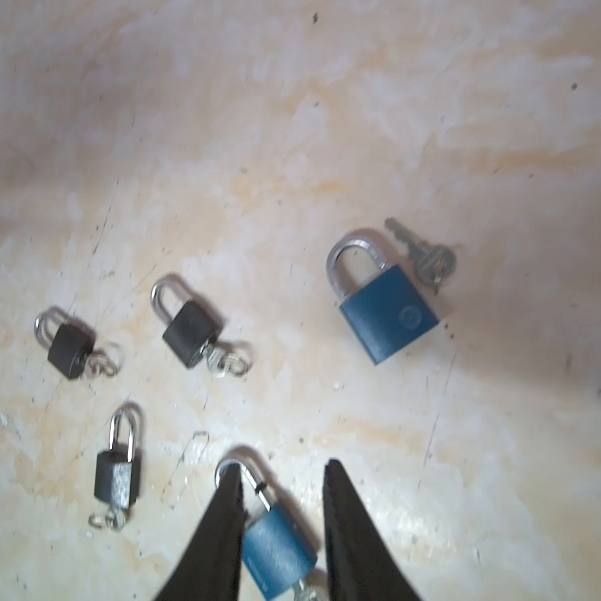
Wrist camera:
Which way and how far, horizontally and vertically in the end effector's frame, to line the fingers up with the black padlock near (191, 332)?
It's 53 millimeters left and 28 millimeters down.

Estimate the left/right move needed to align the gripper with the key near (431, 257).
Approximately 81 millimeters right.

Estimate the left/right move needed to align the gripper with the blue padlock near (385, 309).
Approximately 55 millimeters right.

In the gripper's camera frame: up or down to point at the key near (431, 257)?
I'd say up.

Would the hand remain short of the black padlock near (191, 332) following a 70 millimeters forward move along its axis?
yes

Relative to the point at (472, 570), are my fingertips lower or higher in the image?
The fingertips are higher in the image.

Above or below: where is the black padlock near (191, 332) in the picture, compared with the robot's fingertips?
In the picture, the black padlock near (191, 332) is above the robot's fingertips.

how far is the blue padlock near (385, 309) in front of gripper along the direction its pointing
Something like 85 millimeters.

